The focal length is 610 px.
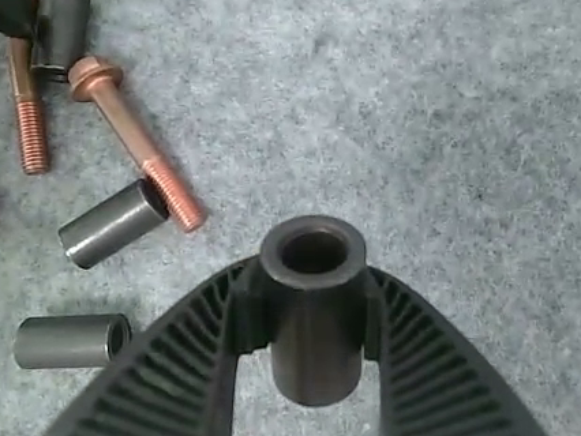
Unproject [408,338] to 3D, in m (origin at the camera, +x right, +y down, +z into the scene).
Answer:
(0.020, 0.021, 0.107)

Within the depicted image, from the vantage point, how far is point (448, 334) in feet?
0.346

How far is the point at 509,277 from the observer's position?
0.685 ft

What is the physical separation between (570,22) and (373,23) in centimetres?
7.3

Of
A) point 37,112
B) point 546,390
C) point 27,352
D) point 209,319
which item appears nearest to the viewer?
point 209,319

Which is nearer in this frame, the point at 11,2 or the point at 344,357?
the point at 344,357

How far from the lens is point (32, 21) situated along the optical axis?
239 millimetres

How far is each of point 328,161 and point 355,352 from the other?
0.110 meters

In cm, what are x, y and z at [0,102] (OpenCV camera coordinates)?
(-11.5, -4.6, 25.6)

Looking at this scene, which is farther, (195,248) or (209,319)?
(195,248)

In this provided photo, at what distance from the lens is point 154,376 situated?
0.320ft

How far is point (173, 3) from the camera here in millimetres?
246

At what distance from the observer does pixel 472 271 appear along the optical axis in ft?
0.694

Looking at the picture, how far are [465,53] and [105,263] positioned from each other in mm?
155

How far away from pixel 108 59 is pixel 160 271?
0.286ft

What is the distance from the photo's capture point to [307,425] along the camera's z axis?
21.7 cm

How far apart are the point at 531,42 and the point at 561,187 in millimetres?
55

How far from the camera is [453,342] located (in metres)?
0.103

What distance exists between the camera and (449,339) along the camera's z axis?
4.09 inches

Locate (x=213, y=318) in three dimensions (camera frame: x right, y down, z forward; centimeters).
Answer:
(-1.4, 1.8, 11.4)

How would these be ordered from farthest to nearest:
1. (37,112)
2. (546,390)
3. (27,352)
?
(37,112) → (27,352) → (546,390)

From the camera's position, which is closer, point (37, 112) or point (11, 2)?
point (11, 2)

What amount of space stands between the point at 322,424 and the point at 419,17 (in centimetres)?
15.2
